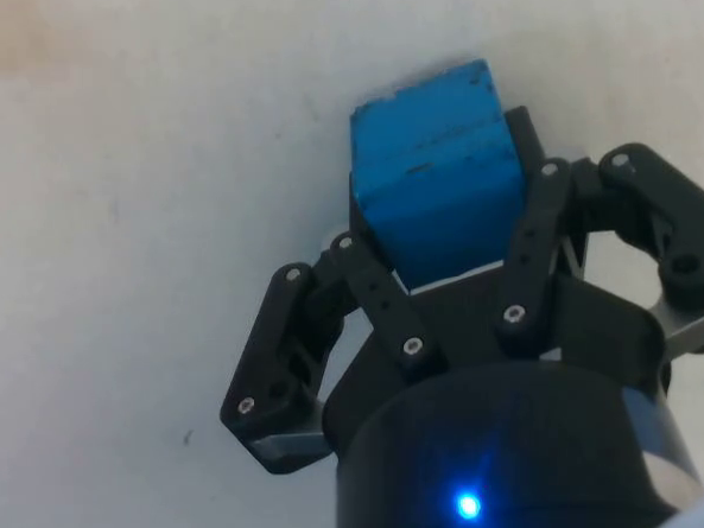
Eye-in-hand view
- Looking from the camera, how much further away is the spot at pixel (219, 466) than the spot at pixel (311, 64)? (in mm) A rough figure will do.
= 186
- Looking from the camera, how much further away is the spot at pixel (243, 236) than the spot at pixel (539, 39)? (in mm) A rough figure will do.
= 62
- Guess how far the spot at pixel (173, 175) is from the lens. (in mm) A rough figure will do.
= 297
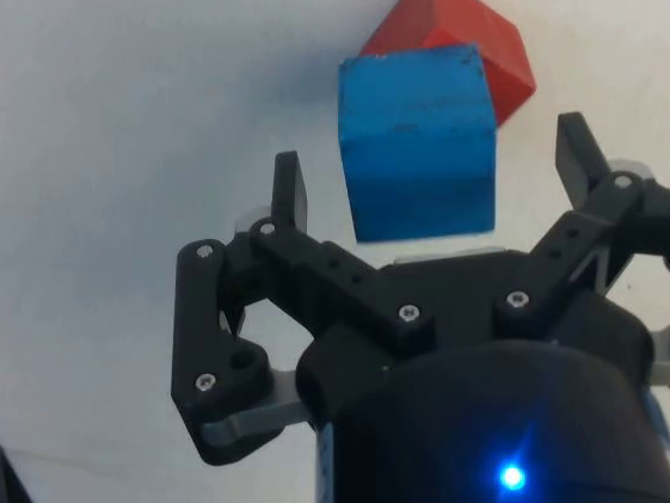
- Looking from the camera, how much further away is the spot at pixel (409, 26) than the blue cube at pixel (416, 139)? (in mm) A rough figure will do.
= 47
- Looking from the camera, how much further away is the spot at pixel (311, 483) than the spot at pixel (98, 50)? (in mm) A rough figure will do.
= 273
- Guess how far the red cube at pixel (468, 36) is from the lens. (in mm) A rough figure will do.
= 263
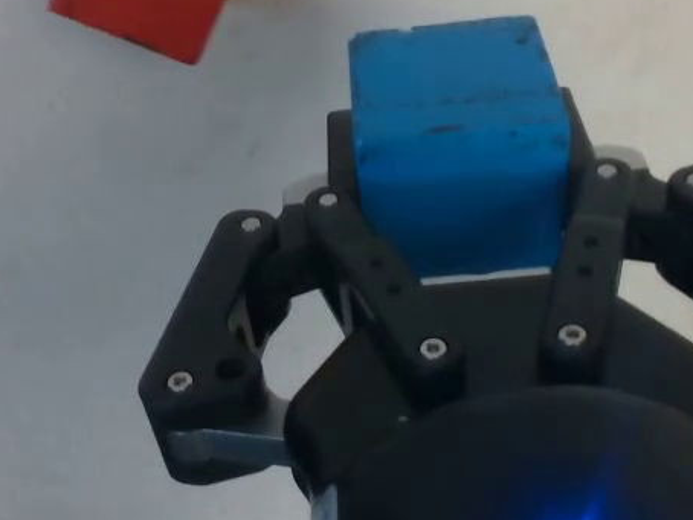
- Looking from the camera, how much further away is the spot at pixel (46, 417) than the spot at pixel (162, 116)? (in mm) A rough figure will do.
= 133
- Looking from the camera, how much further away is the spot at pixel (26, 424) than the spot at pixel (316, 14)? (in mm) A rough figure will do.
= 163
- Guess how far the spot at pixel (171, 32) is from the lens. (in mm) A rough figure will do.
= 300
